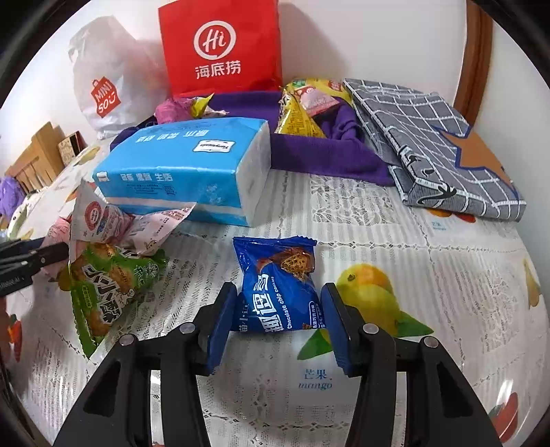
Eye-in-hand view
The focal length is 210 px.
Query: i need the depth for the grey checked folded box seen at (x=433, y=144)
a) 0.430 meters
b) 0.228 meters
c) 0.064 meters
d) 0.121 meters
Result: b) 0.228 meters
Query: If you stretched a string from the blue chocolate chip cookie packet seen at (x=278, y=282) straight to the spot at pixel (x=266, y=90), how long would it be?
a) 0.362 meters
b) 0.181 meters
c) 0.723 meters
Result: a) 0.362 meters
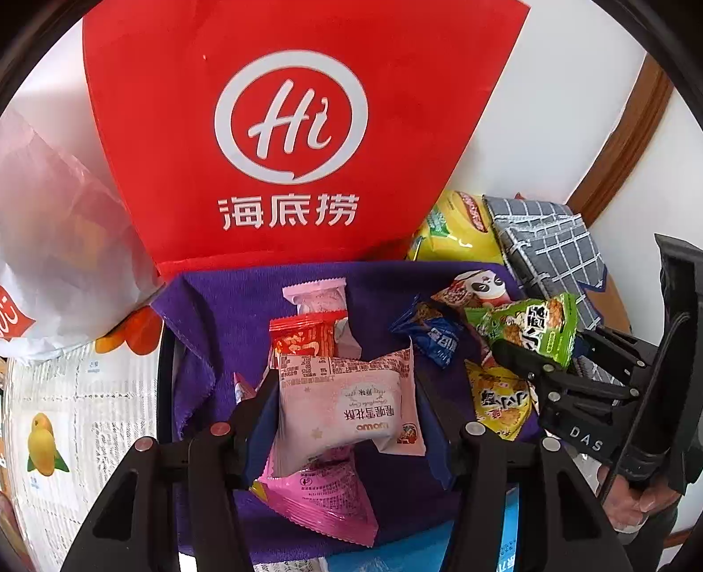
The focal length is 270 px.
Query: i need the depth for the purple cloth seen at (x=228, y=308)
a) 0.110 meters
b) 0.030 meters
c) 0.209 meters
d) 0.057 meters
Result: c) 0.209 meters
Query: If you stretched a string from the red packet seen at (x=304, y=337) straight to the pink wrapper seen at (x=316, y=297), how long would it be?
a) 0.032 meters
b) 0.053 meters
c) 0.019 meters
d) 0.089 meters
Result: b) 0.053 meters
